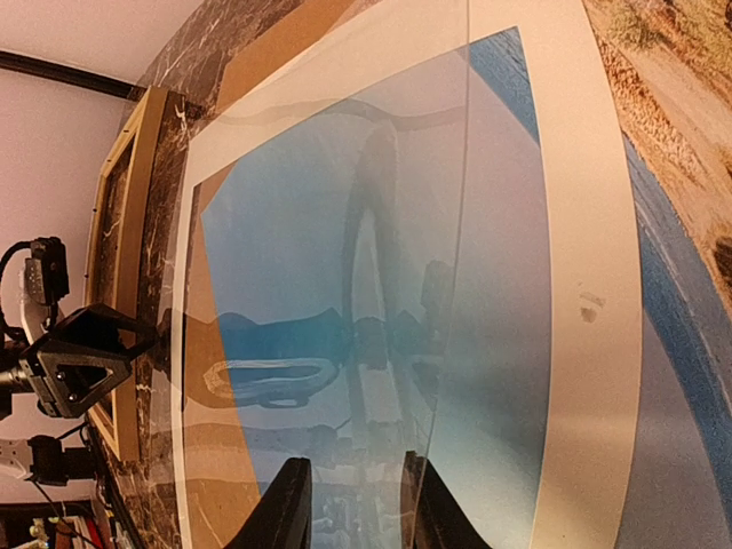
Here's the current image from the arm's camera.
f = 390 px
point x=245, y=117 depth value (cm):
23.8
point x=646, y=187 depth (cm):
8.2
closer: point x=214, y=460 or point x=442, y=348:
point x=442, y=348
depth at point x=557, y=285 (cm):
9.7
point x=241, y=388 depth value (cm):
20.4
